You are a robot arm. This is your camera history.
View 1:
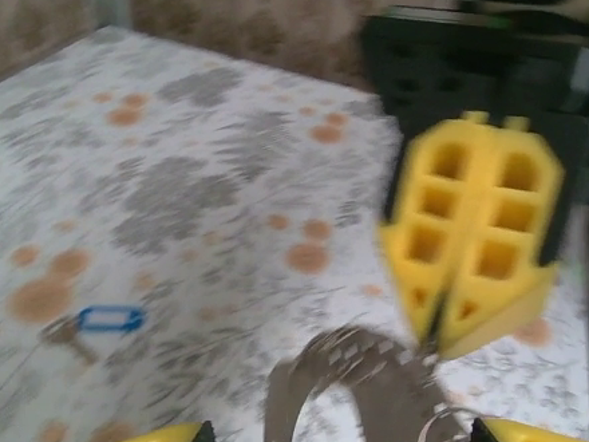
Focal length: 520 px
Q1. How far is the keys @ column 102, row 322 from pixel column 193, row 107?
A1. 33.7 centimeters

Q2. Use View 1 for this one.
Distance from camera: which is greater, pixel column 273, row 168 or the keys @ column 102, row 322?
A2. Pixel column 273, row 168

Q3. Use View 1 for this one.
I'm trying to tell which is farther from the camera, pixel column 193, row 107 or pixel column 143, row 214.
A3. Pixel column 193, row 107

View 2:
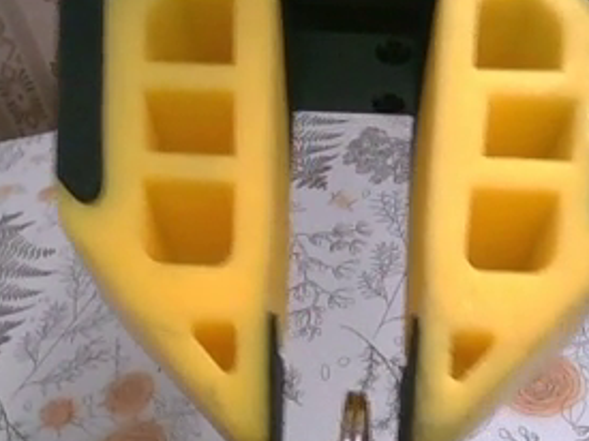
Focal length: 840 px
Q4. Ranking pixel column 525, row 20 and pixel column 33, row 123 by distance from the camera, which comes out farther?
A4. Pixel column 33, row 123

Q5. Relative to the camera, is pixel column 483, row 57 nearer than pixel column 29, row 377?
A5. Yes

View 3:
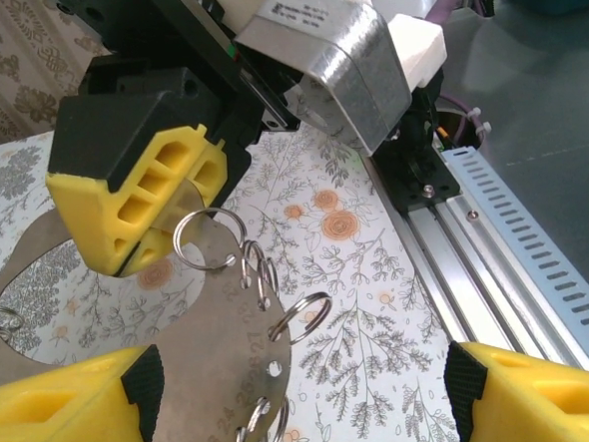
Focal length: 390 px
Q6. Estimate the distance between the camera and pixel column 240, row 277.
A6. 12.7 centimeters

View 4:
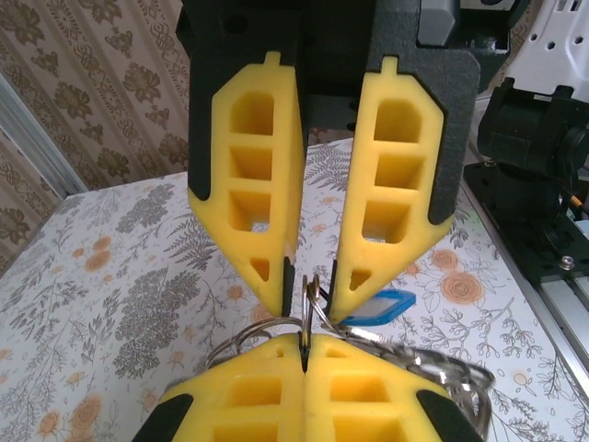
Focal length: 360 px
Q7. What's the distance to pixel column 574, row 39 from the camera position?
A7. 28.6 centimeters

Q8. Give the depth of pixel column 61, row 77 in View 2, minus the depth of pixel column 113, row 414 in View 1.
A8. -24.7 centimeters

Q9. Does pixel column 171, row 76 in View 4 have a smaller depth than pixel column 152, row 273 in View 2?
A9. No

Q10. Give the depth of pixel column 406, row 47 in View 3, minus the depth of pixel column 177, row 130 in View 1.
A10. -49.6 centimeters

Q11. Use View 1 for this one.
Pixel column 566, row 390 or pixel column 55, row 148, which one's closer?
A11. Pixel column 566, row 390

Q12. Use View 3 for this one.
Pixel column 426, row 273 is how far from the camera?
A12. 36.1 centimeters

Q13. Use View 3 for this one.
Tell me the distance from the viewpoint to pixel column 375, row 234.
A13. 39.7 centimeters

